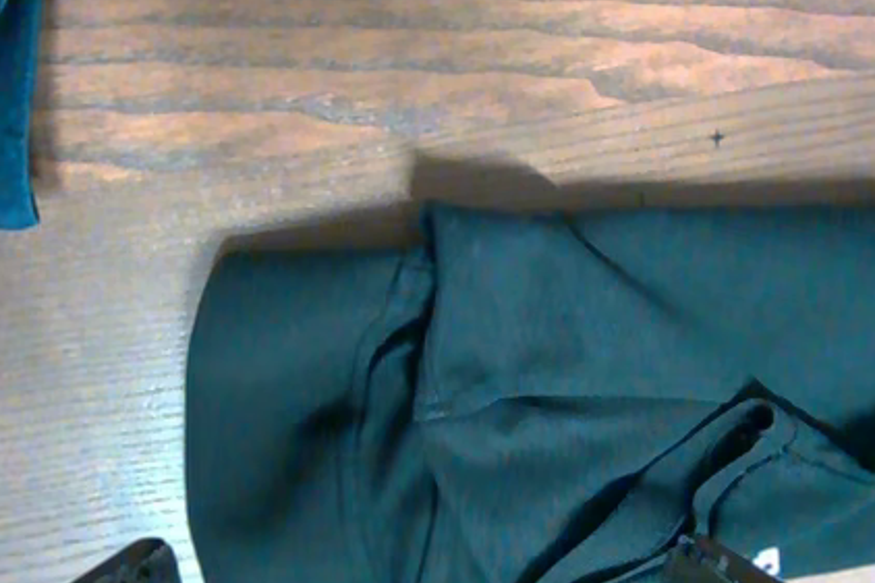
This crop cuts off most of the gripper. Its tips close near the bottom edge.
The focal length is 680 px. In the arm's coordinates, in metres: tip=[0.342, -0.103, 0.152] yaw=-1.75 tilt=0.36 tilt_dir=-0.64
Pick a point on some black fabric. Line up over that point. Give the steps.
Black fabric: pixel (509, 401)
Where the gripper would land: (350, 368)
Error right in the image ≈ 0.058 m
Error up in the image ≈ -0.012 m
Image right, in the arm's axes = (cos(yaw), sin(yaw)) = (cos(-1.75), sin(-1.75)) = (-0.178, -0.984)
Image up, in the arm's axes = (-sin(yaw), cos(yaw)) = (0.984, -0.178)
Move = error right × image right + error up × image up = 0.058 × (-0.178, -0.984) + (-0.012) × (0.984, -0.178) = (-0.022, -0.055) m
Target = tip + move = (0.342, -0.103) + (-0.022, -0.055) = (0.320, -0.158) m
Distance to move = √((-0.022)² + (-0.055)²) = 0.059 m
Lined up before the move (within 0.02 m)? 0.059 ≥ 0.02, so no
